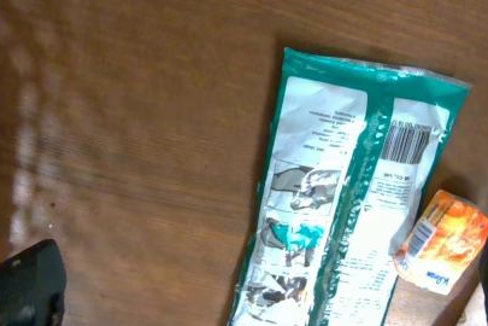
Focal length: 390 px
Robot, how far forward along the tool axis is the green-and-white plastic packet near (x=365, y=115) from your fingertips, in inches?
7.3 inches.

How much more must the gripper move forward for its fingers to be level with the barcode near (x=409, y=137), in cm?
18.5 centimetres.

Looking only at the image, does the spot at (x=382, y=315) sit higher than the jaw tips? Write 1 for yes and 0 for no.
0.

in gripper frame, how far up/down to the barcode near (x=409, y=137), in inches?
2.6 inches down.

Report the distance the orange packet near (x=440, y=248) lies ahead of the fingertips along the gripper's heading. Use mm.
156 millimetres.

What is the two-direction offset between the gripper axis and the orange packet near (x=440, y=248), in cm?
13.5 centimetres right, 14.6 centimetres down.

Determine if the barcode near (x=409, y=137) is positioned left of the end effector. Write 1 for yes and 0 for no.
0

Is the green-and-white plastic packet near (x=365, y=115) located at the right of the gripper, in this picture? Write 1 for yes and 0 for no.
1

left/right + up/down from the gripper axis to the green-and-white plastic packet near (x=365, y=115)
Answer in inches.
2.9 inches right, 1.8 inches down.

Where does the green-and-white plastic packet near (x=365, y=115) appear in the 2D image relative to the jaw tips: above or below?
Above.

